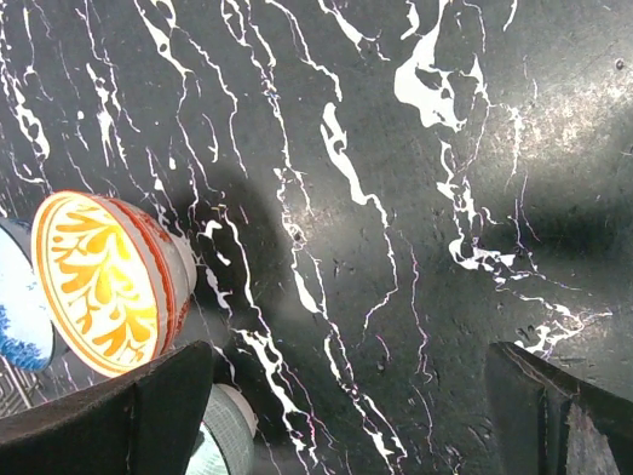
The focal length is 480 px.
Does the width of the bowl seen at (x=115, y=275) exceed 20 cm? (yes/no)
no

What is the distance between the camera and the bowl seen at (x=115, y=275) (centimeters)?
Maybe 30.9 cm.

